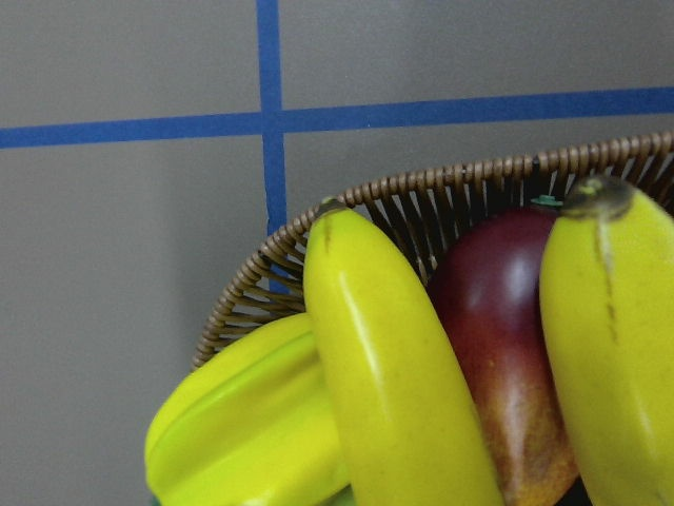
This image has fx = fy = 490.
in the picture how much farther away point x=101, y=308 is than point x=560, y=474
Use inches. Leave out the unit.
4.4
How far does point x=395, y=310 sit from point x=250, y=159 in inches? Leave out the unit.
4.9
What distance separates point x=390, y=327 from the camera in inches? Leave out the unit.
4.9
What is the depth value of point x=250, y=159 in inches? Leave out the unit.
8.8
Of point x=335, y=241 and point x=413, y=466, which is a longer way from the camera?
point x=335, y=241
